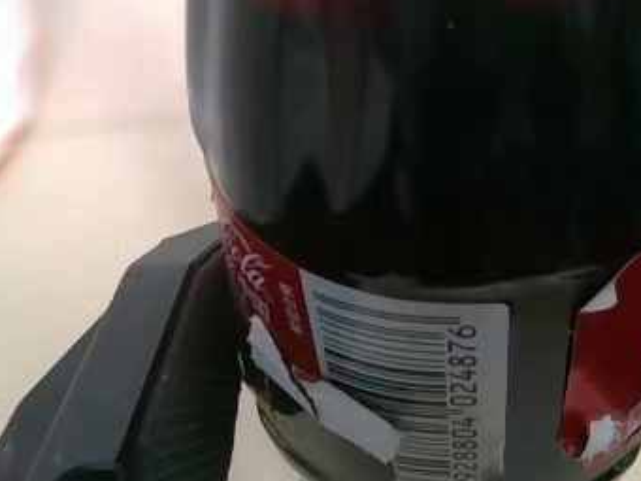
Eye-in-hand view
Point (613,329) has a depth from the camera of 2.4 inches.
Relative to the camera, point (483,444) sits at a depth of 2.6 inches.
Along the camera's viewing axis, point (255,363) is 2.9 inches out.
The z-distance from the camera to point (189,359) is 2.9 inches.
